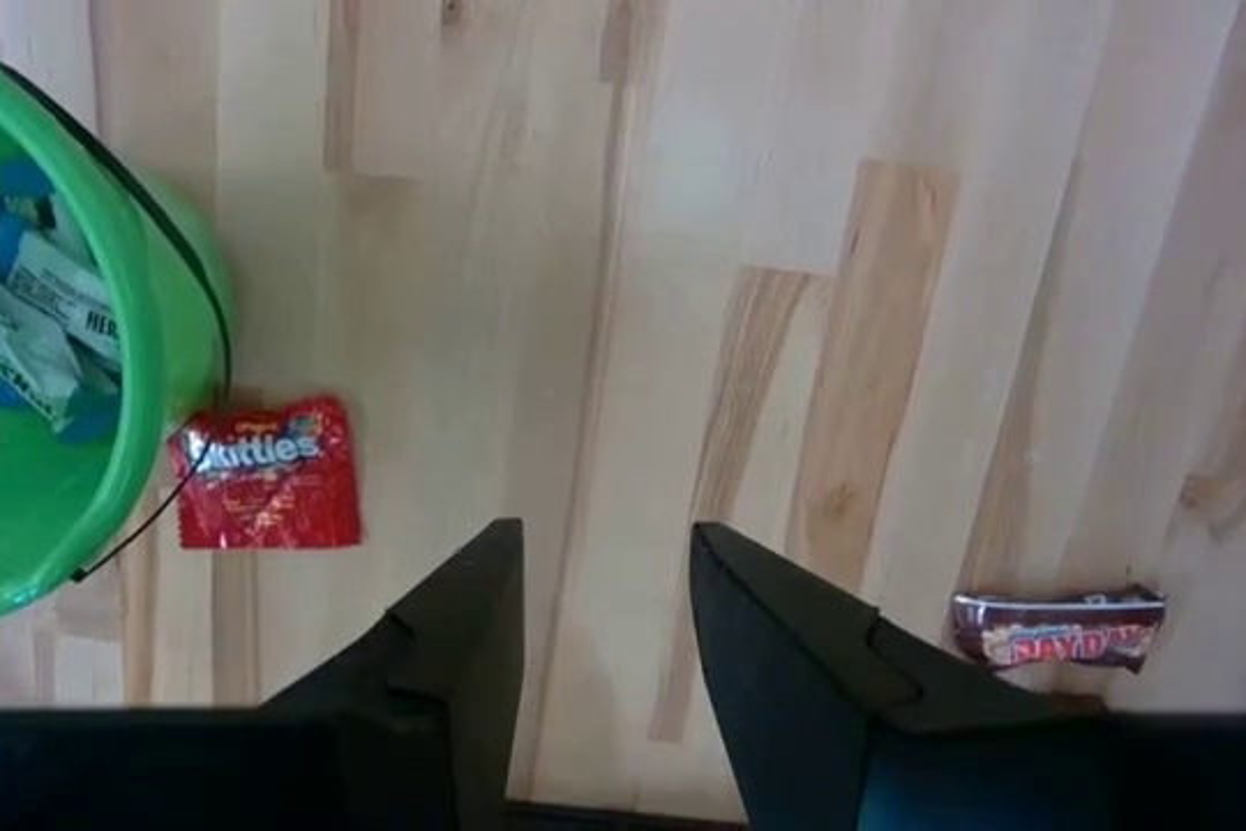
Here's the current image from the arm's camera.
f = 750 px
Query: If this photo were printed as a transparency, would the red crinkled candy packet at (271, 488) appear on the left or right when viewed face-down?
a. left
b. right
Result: b
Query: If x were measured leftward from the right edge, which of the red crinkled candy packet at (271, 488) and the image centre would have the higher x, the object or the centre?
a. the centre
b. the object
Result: b
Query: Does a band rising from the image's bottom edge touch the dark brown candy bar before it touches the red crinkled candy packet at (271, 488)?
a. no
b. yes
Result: b
